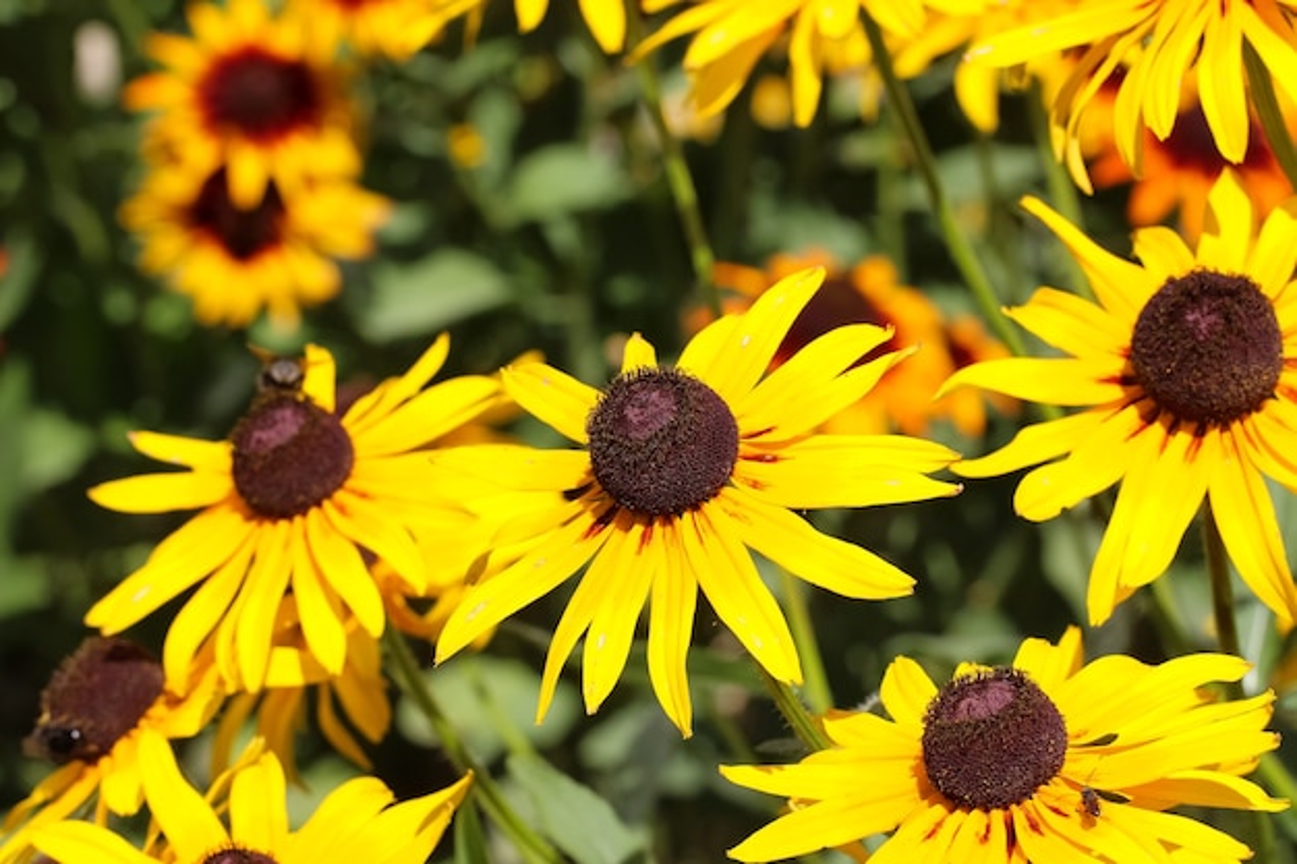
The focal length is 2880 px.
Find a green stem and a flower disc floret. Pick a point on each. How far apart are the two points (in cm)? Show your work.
Green stem: pixel (939, 193), depth: about 39.1 cm
Flower disc floret: pixel (1208, 347), depth: about 34.3 cm
Gap across the image: about 3.5 cm
Depth gap = 39.1 - 34.3 = 4.8 cm
Distance = sqrt(gap across the image^2 + depth gap^2) = sqrt(3.5^2 + 4.8^2) = 5.9 cm
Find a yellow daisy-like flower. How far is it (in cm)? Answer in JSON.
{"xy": [695, 494], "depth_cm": 33.8}
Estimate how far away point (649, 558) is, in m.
0.337
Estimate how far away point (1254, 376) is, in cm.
34.6
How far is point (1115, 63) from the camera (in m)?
0.357
